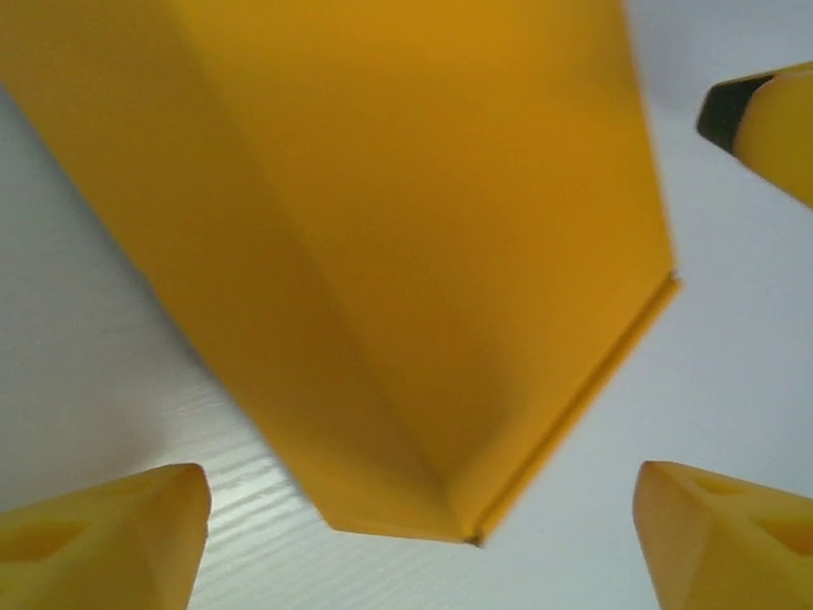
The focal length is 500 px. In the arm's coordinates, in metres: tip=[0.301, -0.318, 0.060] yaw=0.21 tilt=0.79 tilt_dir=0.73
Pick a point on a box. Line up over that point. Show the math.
Box: pixel (381, 229)
Where the gripper would land: (408, 487)
Offset right in the picture: about -0.009 m
Offset up in the picture: about 0.048 m
Picture right, in the arm's axes = (cos(yaw), sin(yaw)) = (cos(0.21), sin(0.21)) = (0.978, 0.208)
Picture up, in the arm's axes = (-sin(yaw), cos(yaw)) = (-0.208, 0.978)
Move = offset right * picture right + offset up * picture up = -0.009 * (0.978, 0.208) + 0.048 * (-0.208, 0.978) = (-0.019, 0.045) m
New position = tip + move = (0.301, -0.318) + (-0.019, 0.045) = (0.282, -0.273) m
Length of the move = sqrt((-0.019)^2 + 0.045^2) = 0.049 m
Lined up before moving (within 0.02 m)? 0.049 >= 0.02, so no
